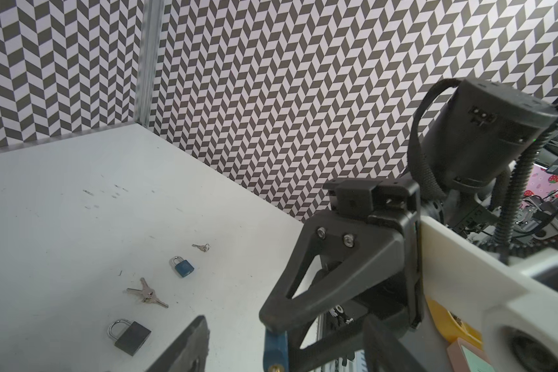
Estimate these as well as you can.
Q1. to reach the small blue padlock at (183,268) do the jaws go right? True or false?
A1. false

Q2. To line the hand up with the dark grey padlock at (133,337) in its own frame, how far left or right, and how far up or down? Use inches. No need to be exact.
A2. left by 8 in, down by 8 in

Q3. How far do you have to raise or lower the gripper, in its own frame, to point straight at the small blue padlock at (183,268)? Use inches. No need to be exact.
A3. down by 8 in

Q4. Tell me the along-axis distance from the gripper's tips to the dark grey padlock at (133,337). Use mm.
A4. 132 mm

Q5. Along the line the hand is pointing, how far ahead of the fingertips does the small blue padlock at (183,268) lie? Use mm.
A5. 253 mm

